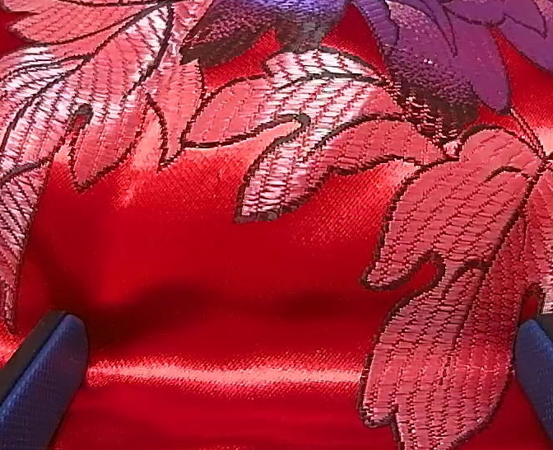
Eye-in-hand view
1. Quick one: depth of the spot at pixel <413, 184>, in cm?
10.6 centimetres
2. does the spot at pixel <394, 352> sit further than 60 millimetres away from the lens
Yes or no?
Yes
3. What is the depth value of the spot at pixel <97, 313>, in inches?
3.6 inches
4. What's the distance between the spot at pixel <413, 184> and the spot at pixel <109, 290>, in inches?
2.6 inches
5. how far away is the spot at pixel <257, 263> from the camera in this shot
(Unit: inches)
3.8 inches
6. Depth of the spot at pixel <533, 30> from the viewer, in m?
0.133 metres
